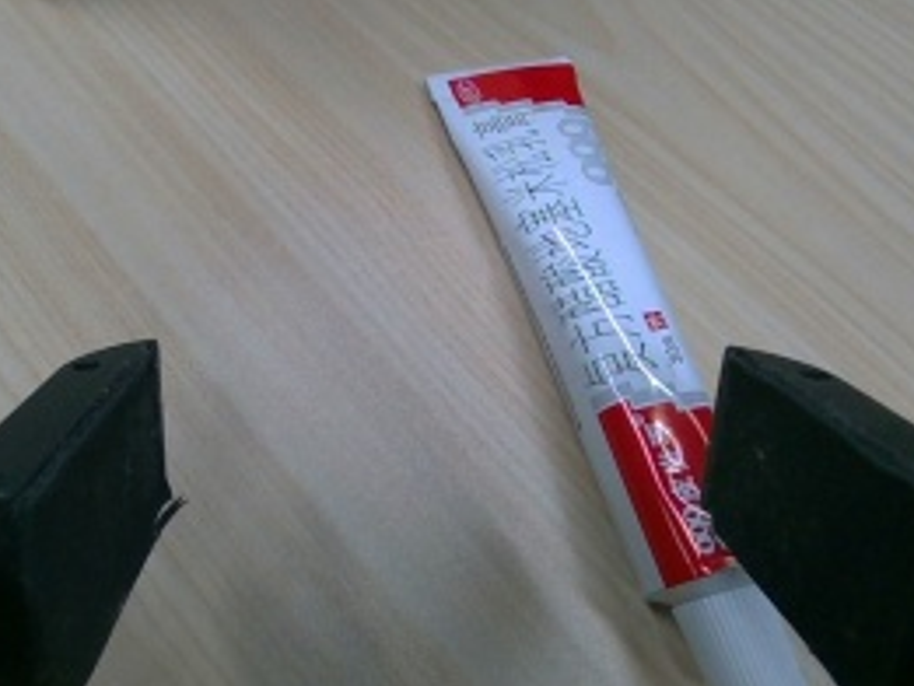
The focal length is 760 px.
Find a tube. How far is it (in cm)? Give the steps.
Position in the image: (579, 281)
Edges: (569, 403), (688, 352)
Span in the image = √((688 − 569)² + (403 − 352)²) = 129 px
True span ≈ 2.2 cm
Distance from the camera = focal length × true span ÷ span in the image = 760 × 2.2 ÷ 129 = 13.0 cm
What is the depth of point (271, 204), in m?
0.16
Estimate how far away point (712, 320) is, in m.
0.16
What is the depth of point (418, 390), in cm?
14.3
